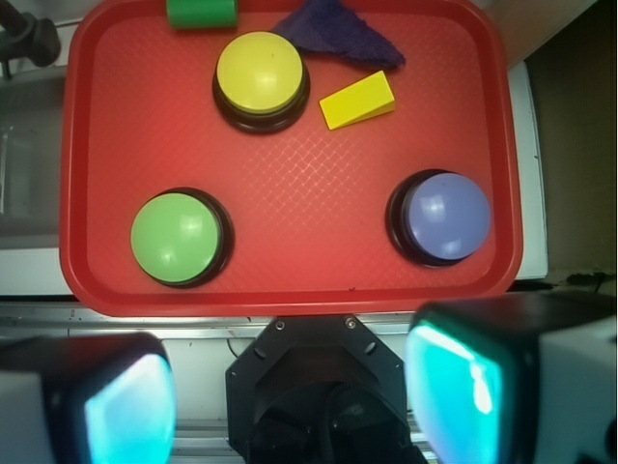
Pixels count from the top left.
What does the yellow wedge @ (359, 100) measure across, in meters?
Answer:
0.033m
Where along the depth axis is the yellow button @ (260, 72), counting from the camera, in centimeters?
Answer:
25.1cm
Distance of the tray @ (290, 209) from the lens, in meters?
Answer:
0.283m
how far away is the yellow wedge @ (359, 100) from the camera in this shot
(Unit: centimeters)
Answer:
27.9cm
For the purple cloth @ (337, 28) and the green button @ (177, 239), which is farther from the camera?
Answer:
The purple cloth
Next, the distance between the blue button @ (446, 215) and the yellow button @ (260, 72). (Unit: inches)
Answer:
7.4in
